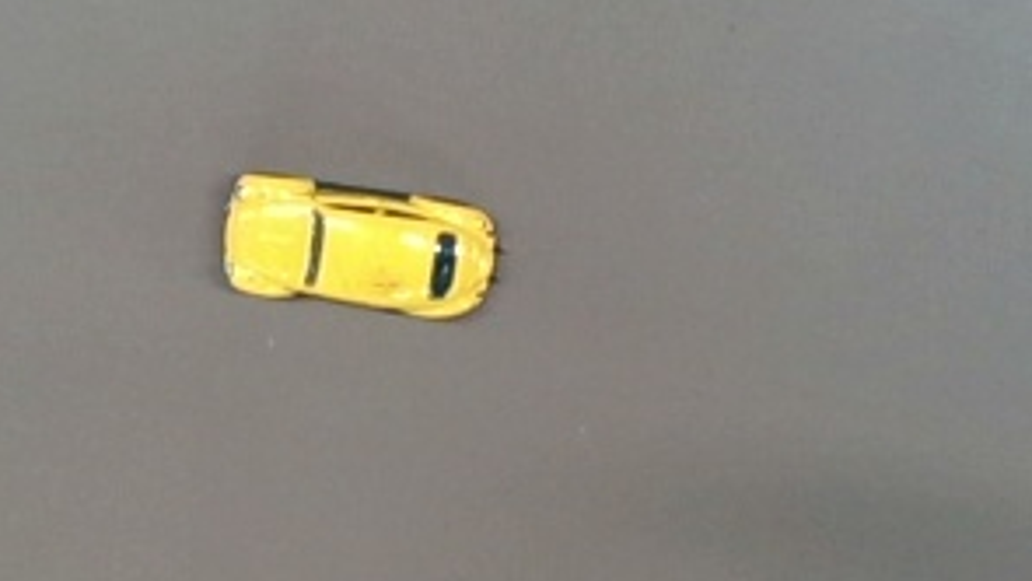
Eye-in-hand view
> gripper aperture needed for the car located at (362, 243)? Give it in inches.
about 1.8 in
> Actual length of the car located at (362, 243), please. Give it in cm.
about 10.7 cm
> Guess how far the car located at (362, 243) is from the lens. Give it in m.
about 0.515 m
